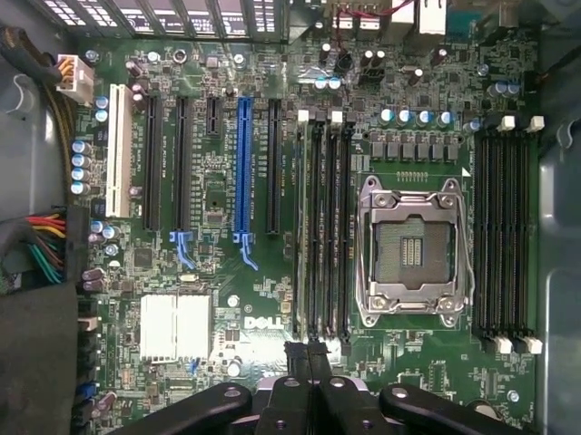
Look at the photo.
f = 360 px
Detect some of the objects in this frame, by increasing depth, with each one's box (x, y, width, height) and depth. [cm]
1. multicolored wire bundle: [25, 213, 41, 71], 20.7 cm
2. white power connector: [56, 54, 38, 53], 22.6 cm
3. silver heatsink: [140, 295, 71, 68], 23.3 cm
4. green motherboard: [76, 31, 461, 403], 24.4 cm

